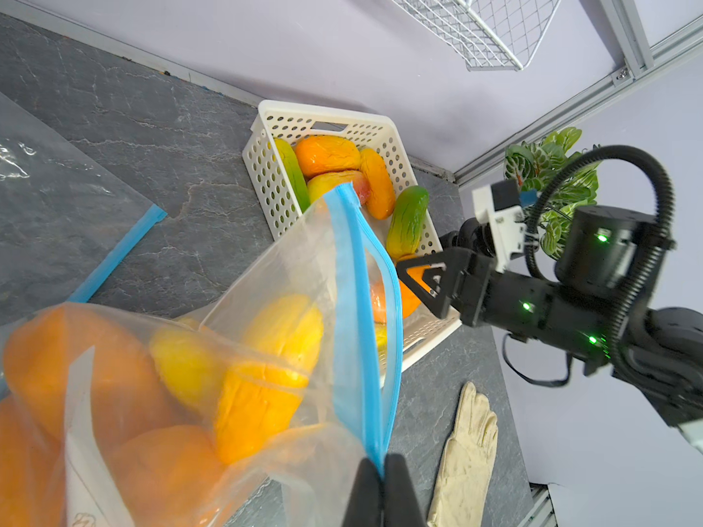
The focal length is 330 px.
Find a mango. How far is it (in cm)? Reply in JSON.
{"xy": [325, 153], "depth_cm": 45.0}
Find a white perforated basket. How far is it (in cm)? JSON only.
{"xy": [286, 120], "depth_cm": 40.9}
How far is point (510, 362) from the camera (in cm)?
76.0
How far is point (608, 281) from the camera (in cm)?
24.6
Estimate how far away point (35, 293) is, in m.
0.273
